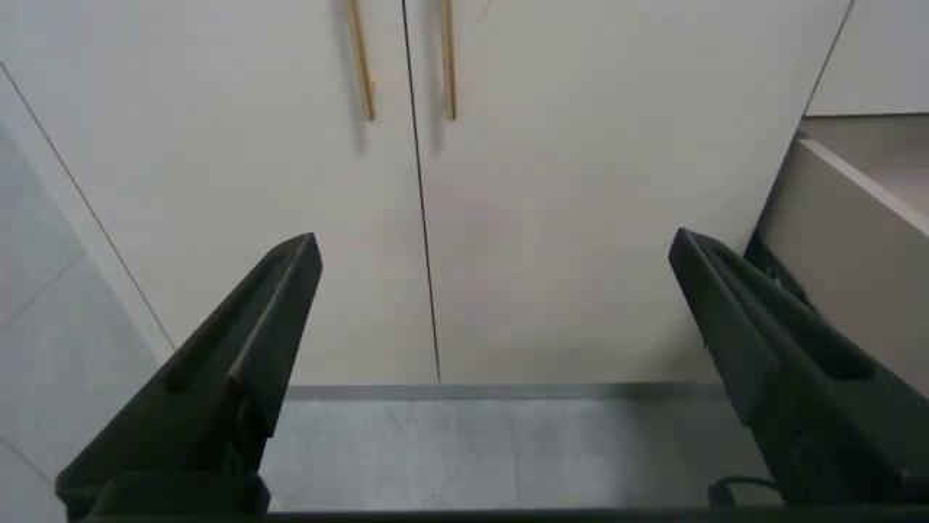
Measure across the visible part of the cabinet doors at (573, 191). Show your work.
True size ~ 40.2 cm
Edge pixels: (424, 191), (768, 191)
Apparent size = 768 - 424 = 344 px
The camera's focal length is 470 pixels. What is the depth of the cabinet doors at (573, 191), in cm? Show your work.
Depth = focal length * true size / apparent size = 470 * 40.2 / 344 = 54.9 cm
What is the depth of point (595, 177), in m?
0.54
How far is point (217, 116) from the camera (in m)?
0.48
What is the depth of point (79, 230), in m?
0.57
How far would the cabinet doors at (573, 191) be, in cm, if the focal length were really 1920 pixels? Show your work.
Depth = focal length * true size / apparent size = 1920 * 40.2 / 344 = 224.4 cm
